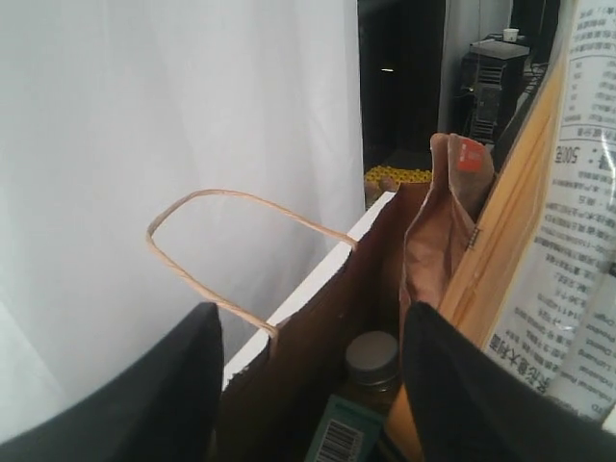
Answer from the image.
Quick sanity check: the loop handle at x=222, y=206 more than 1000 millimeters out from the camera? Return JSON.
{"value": false}
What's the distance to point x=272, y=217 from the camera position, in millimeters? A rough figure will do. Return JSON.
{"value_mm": 703}
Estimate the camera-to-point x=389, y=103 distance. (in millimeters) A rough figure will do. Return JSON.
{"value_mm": 2364}
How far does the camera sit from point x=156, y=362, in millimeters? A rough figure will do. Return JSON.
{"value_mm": 87}
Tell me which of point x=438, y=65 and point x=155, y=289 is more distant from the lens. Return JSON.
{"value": "point x=438, y=65"}
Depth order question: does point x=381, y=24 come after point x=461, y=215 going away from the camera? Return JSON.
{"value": true}
